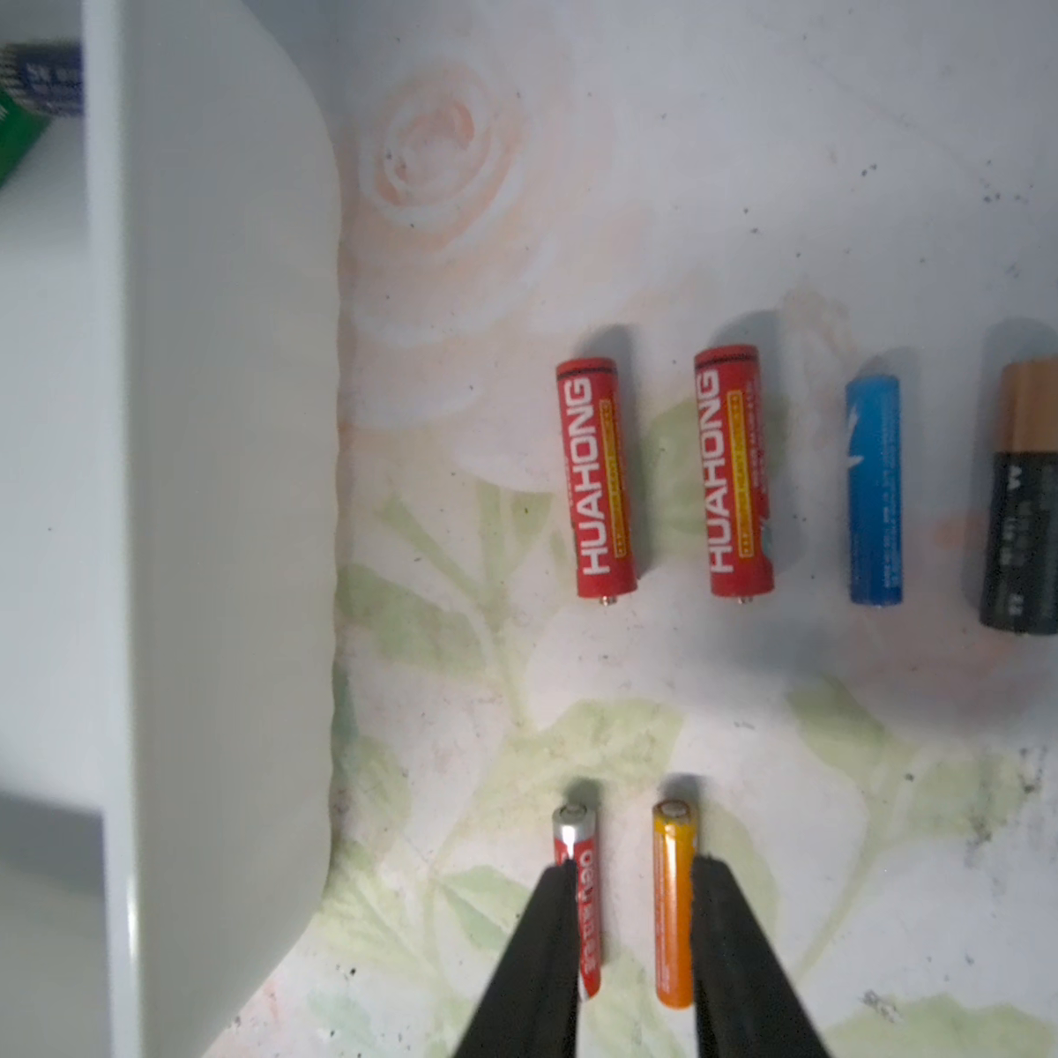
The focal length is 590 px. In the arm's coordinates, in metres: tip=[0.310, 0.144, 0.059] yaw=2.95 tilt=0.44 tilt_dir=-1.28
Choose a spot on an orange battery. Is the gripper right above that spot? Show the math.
Orange battery: pixel (674, 817)
Where the gripper would land: (659, 756)
Error right in the picture: about 0.004 m
Error up in the picture: about -0.010 m
Picture right, in the arm's axes = (cos(yaw), sin(yaw)) = (cos(2.95), sin(2.95)) = (-0.982, 0.190)
Picture up, in the arm's axes = (-sin(yaw), cos(yaw)) = (-0.190, -0.982)
Move = error right * picture right + error up * picture up = 0.004 * (-0.982, 0.190) + (-0.010) * (-0.190, -0.982) = (-0.002, 0.011) m
Goal = tip + move = (0.310, 0.144) + (-0.002, 0.011) = (0.308, 0.155) m
Length of the move = sqrt((-0.002)^2 + 0.011^2) = 0.011 m
Lined up (within 0.02 m)? 0.011 < 0.02, so yes
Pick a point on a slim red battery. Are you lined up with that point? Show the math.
Slim red battery: pixel (573, 821)
Where the gripper would land: (659, 756)
Error right in the picture: about -0.019 m
Error up in the picture: about -0.013 m
Picture right, in the arm's axes = (cos(yaw), sin(yaw)) = (cos(2.95), sin(2.95)) = (-0.982, 0.190)
Picture up, in the arm's axes = (-sin(yaw), cos(yaw)) = (-0.190, -0.982)
Move = error right * picture right + error up * picture up = -0.019 * (-0.982, 0.190) + (-0.013) * (-0.190, -0.982) = (0.021, 0.009) m
Goal = tip + move = (0.310, 0.144) + (0.021, 0.009) = (0.331, 0.153) m
Length of the move = sqrt(0.021^2 + 0.009^2) = 0.023 m
Lined up (within 0.02 m)? 0.023 >= 0.02, so no
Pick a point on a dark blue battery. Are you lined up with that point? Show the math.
Dark blue battery: pixel (873, 394)
Where the gripper would land: (659, 756)
Error right in the picture: about 0.042 m
Error up in the picture: about 0.076 m
Picture right, in the arm's axes = (cos(yaw), sin(yaw)) = (cos(2.95), sin(2.95)) = (-0.982, 0.190)
Picture up, in the arm's axes = (-sin(yaw), cos(yaw)) = (-0.190, -0.982)
Move = error right * picture right + error up * picture up = 0.042 * (-0.982, 0.190) + 0.076 * (-0.190, -0.982) = (-0.056, -0.067) m
Goal = tip + move = (0.310, 0.144) + (-0.056, -0.067) = (0.254, 0.077) m
Length of the move = sqrt((-0.056)^2 + (-0.067)^2) = 0.087 m
Lined up (within 0.02 m)? 0.087 >= 0.02, so no
